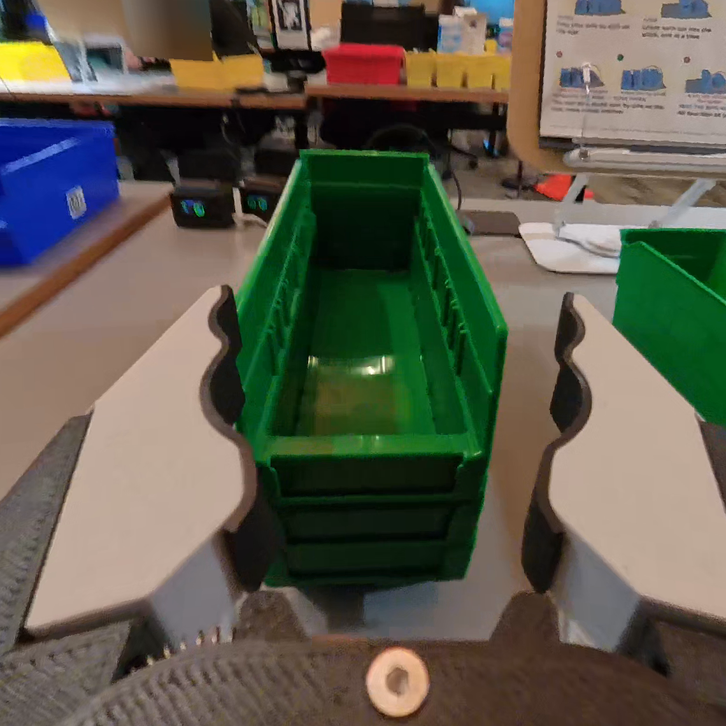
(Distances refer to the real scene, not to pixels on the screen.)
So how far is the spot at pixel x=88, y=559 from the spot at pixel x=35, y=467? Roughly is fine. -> approximately 2 cm
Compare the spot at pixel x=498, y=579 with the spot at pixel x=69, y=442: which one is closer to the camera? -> the spot at pixel x=69, y=442
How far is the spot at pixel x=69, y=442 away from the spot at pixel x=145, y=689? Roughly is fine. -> approximately 5 cm
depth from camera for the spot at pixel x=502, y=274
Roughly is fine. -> approximately 59 cm
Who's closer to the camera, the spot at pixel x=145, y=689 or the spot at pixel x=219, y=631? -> the spot at pixel x=145, y=689
